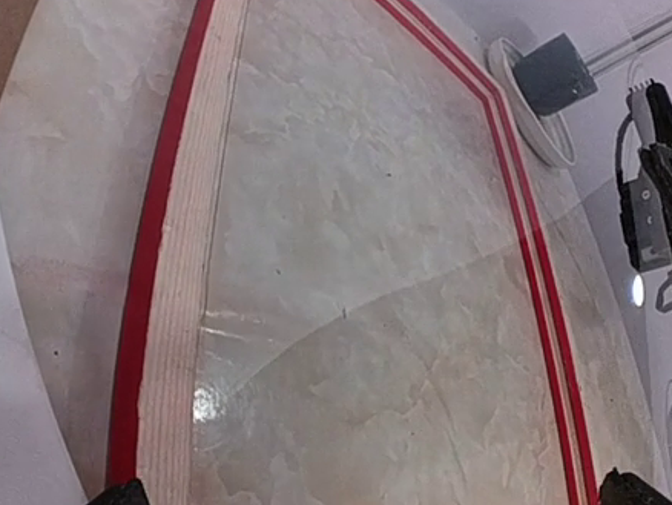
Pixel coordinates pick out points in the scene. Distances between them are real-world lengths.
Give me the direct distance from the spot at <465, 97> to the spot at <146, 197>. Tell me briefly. Just about 38.1 cm.
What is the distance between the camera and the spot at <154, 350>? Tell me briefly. Roughly 13.7 cm from the viewpoint.
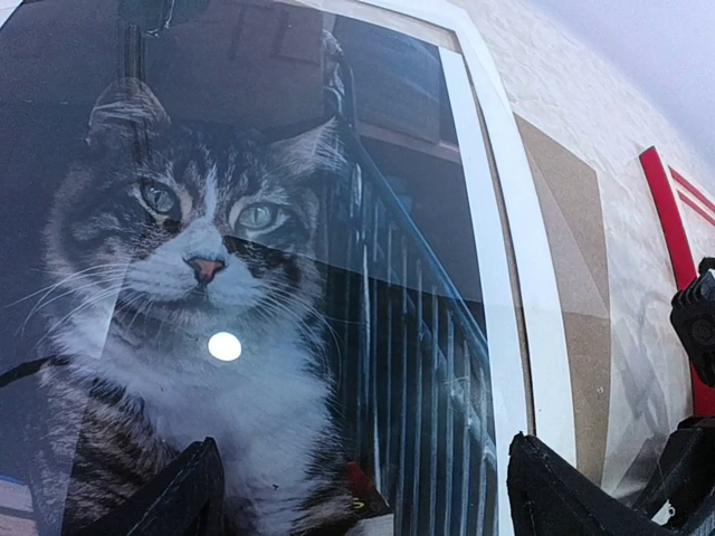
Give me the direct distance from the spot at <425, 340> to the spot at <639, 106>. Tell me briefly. Just about 43.0 cm.
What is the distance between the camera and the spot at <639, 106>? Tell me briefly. Roughly 35.1 cm from the viewpoint.
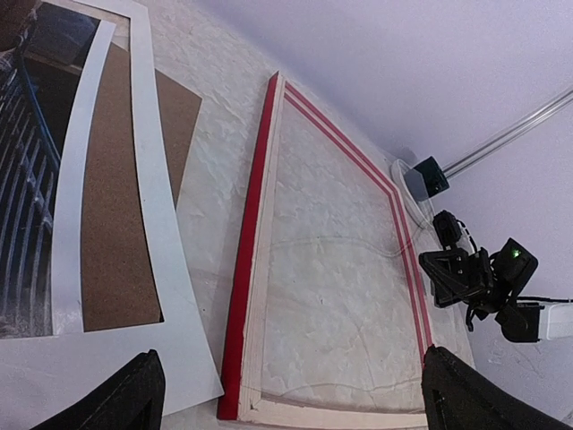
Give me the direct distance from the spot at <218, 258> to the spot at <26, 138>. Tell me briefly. Just about 15.4 cm.
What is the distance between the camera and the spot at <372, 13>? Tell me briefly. Roughly 45.9 cm from the viewpoint.
